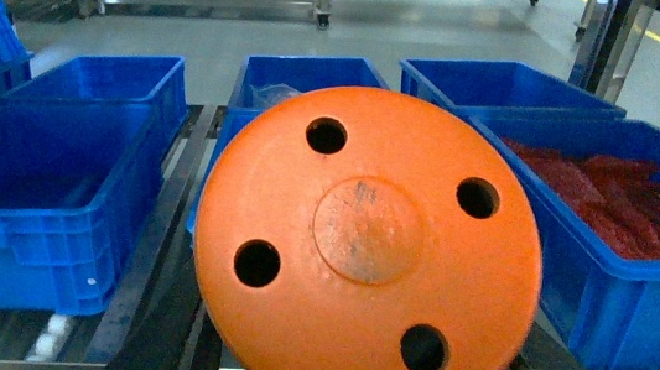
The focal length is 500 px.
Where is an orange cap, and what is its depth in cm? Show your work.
Pixel: (369, 255)
Opposite edges: (196, 256), (539, 256)
Size in the image = 539 − 196 = 343 px
Actual size ≈ 4.6 cm
Distance = focal length × actual size ÷ size in the image = 500 × 4.6 ÷ 343 = 6.7 cm
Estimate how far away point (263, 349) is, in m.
0.065
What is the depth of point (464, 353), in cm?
6.4
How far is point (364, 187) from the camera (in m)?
0.066
